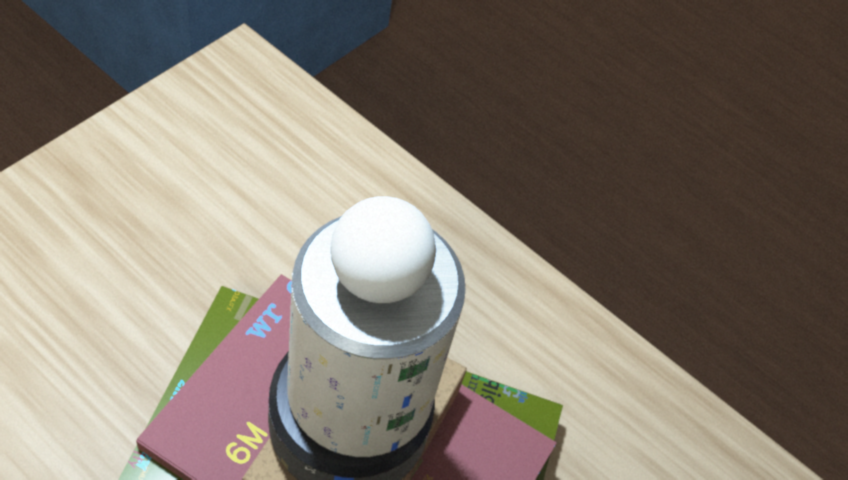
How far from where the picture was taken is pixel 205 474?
1.816 ft

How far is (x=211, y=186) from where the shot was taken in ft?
2.316

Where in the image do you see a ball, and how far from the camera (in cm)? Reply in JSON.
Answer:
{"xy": [383, 250], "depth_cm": 39.2}

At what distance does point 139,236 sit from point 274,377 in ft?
0.665

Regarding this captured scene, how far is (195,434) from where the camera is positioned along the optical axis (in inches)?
22.27

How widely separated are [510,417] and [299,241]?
0.633ft

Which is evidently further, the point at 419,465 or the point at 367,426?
the point at 419,465

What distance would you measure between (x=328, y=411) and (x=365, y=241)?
0.351ft

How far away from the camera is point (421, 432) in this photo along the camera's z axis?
514 millimetres

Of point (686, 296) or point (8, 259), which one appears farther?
point (686, 296)

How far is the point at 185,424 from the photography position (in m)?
0.568

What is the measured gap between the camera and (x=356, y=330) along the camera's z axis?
16.34 inches

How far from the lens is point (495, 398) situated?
615 millimetres

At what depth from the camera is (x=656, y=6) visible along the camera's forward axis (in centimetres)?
229.8

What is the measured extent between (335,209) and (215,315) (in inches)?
5.00

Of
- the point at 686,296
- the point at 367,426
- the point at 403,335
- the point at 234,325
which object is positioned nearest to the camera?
the point at 403,335

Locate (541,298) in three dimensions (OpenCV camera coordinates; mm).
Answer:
(79, 39, 688)

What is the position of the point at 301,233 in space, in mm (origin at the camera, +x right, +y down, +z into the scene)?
(-83, -4, 693)
